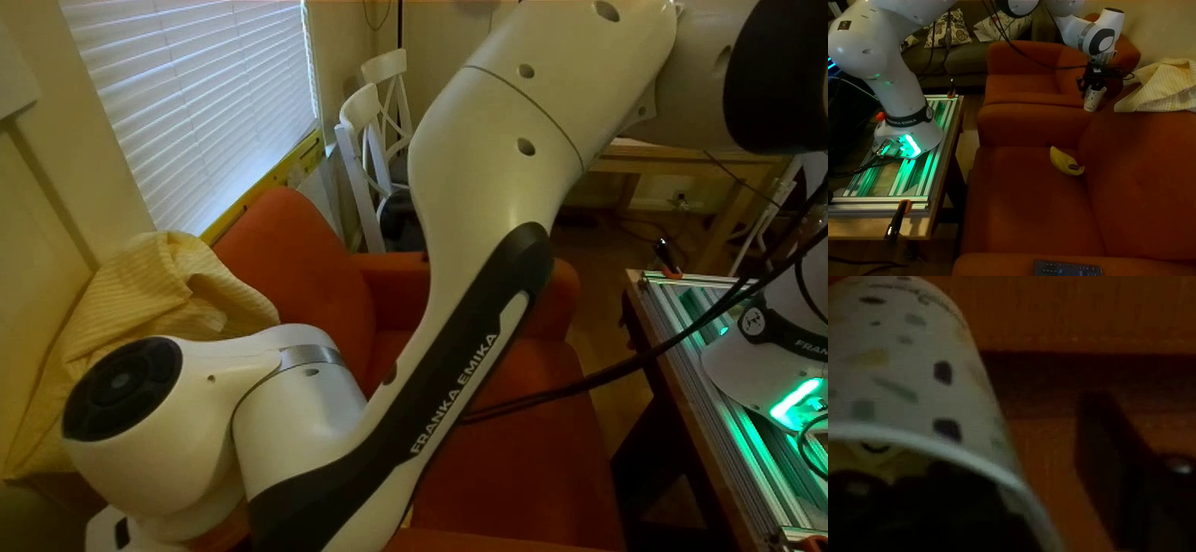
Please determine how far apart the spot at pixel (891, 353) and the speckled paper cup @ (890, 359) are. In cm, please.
0.4 cm
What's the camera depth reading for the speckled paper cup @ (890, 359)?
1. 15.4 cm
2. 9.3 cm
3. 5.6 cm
1
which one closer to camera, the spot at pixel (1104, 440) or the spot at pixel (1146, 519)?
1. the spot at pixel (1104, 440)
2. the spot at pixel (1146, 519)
2
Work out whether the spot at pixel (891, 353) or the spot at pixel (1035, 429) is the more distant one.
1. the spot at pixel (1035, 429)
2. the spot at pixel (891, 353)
1
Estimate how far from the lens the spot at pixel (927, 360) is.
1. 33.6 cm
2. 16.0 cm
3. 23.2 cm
2
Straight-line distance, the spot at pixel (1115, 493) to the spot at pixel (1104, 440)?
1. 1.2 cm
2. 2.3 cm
1
